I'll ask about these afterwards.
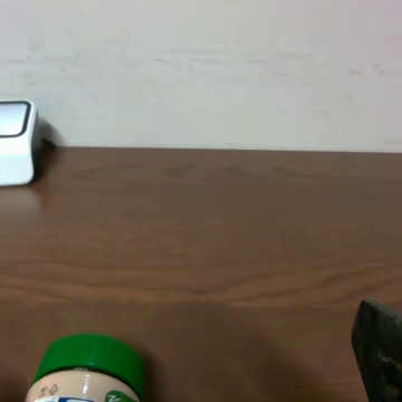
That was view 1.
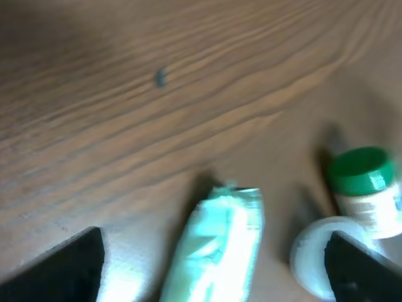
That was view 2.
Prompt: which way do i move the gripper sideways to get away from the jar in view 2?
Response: left

